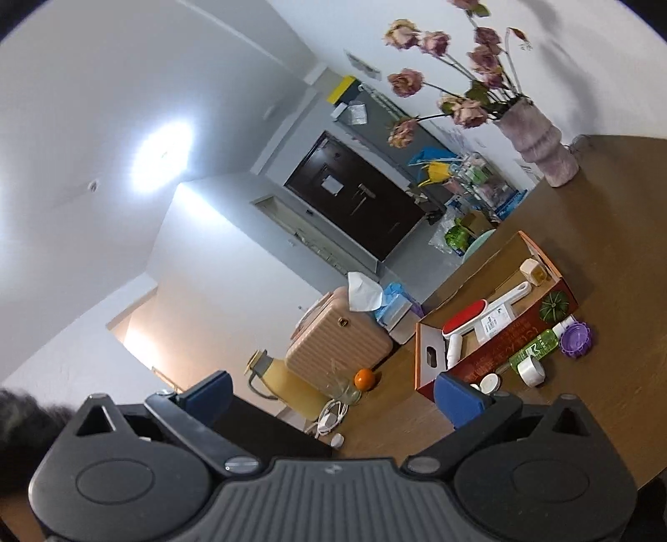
the point at (292,60) observed depth: 2.50 m
the point at (344,127) depth value: 2.87 m
lens-to-point at (591,203) distance: 0.46 m
farther item, the point at (281,63) vs the point at (543,527): the point at (281,63)
distance from camera to the point at (84,171): 1.47 m
the point at (407,439) observed depth: 0.57 m
